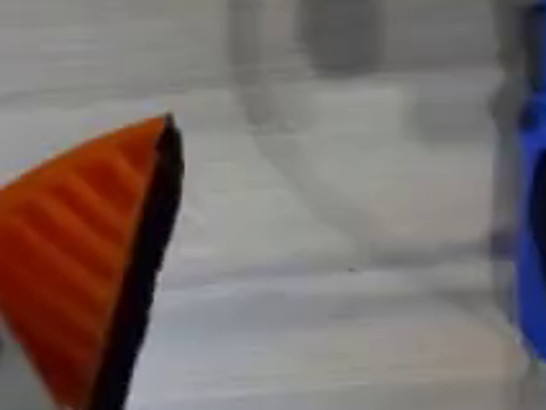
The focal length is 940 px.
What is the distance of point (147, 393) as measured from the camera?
0.450 meters

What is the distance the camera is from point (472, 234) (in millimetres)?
404

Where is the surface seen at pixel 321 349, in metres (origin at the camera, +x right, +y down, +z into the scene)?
(0.023, 0.065, 0.432)

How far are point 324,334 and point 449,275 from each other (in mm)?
63

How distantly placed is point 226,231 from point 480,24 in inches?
5.59

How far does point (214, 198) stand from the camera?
41.4 centimetres

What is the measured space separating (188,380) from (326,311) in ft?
0.242

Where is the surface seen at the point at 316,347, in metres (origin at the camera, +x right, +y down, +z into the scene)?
(0.020, 0.064, 0.432)

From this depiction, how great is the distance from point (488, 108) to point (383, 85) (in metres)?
0.045

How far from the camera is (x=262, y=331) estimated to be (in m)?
0.432

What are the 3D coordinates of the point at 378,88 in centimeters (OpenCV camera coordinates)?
(4.4, -4.9, 38.8)

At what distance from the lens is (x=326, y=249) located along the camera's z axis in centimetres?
41.5

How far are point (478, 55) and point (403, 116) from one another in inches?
1.58

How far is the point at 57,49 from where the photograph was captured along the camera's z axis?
40.0 cm

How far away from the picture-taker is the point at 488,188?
396mm

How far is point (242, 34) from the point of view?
388 millimetres

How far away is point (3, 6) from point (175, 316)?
6.12 inches

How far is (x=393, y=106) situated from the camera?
39.0 cm
